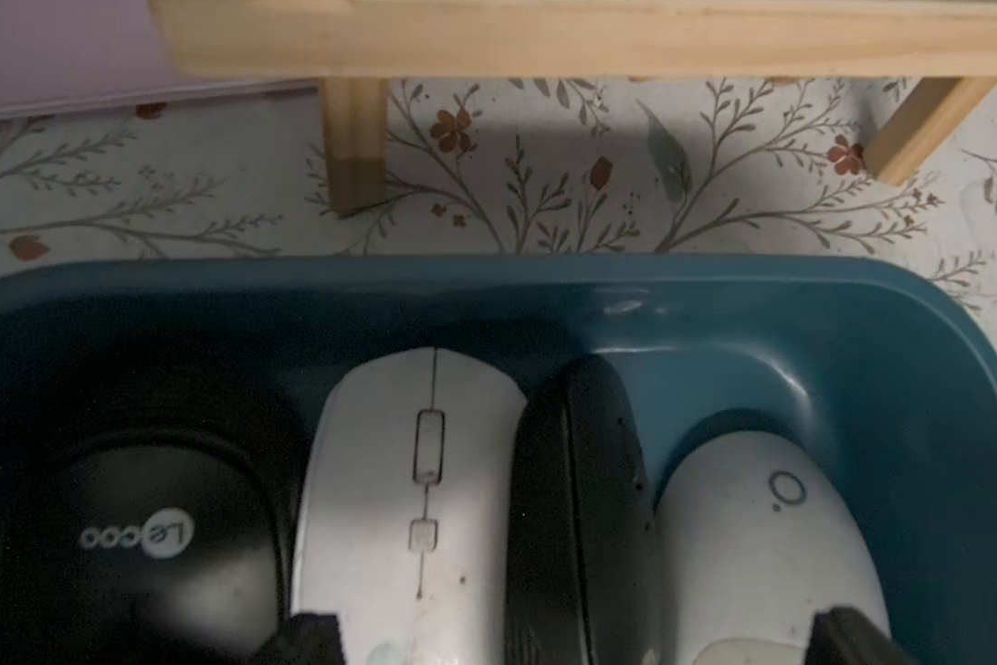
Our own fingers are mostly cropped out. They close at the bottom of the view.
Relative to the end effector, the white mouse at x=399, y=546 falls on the left.
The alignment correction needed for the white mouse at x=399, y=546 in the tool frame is 3.8 centimetres to the left and 2.6 centimetres down.
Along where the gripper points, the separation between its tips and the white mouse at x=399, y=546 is 4.0 centimetres.
